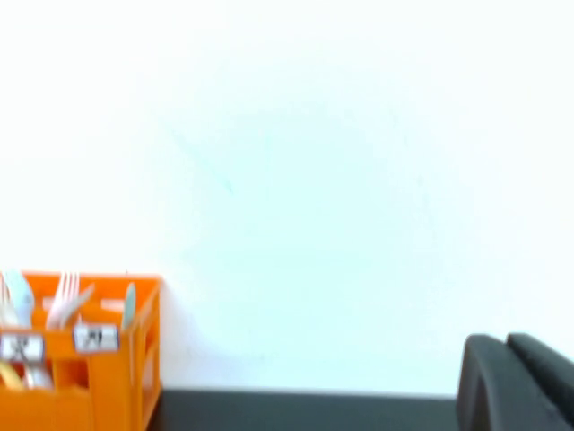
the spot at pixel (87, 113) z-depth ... 54.6 centimeters
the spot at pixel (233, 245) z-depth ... 58.4 centimeters
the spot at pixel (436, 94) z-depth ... 54.3 centimeters
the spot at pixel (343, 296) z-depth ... 60.0 centimeters
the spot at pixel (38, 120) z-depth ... 54.9 centimeters
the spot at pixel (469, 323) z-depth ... 61.0 centimeters
